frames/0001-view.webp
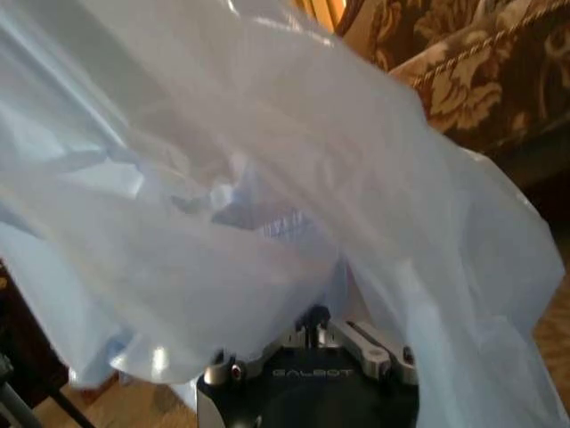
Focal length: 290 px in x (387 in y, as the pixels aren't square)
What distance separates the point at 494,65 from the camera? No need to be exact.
The point at 494,65 sits about 0.60 m away.
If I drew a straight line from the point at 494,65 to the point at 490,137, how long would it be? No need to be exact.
The distance is about 0.11 m.
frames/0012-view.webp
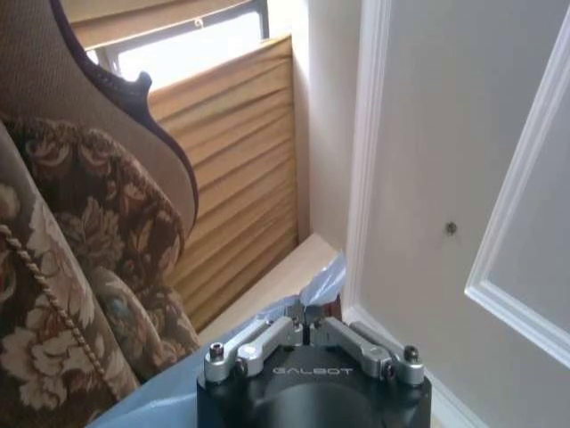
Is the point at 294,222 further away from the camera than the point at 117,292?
Yes.
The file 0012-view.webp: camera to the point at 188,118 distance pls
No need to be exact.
Roughly 2.27 m from the viewpoint.
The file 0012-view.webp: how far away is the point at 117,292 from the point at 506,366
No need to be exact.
Roughly 2.67 m.
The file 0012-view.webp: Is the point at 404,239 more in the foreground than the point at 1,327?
No.
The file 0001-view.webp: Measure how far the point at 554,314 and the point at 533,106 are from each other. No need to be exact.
Roughly 0.33 m.
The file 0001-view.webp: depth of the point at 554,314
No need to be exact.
The depth is 0.59 m.
